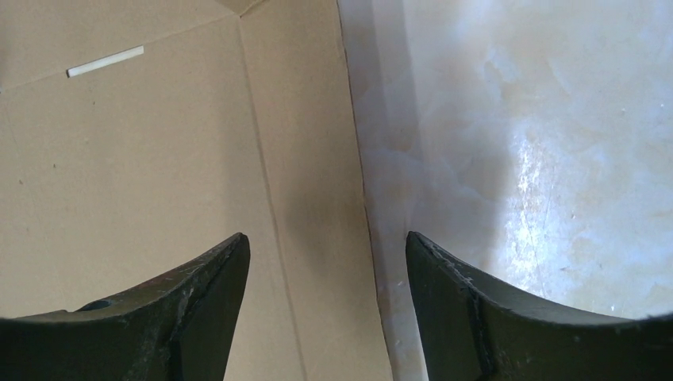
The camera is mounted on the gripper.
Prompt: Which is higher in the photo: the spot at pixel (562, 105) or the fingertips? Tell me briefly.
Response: The spot at pixel (562, 105) is higher in the photo.

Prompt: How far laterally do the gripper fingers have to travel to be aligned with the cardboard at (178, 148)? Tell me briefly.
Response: Looks like 0.080 meters left.

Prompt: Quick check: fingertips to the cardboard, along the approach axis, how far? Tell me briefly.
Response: Still 0.056 meters.

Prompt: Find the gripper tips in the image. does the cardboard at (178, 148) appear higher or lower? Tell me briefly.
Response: The cardboard at (178, 148) is higher in the image.

